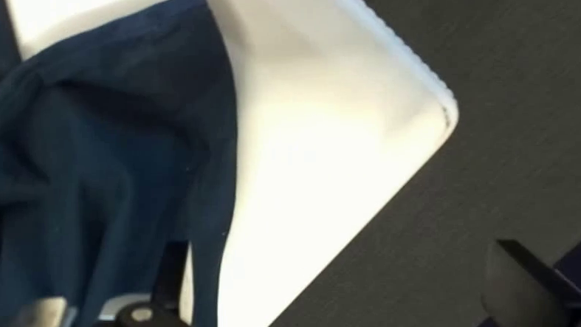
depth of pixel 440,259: 5.2 feet.
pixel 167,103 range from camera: 0.7 feet.
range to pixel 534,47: 4.4 feet.
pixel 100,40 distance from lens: 0.6 feet.
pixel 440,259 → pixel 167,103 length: 4.9 feet.
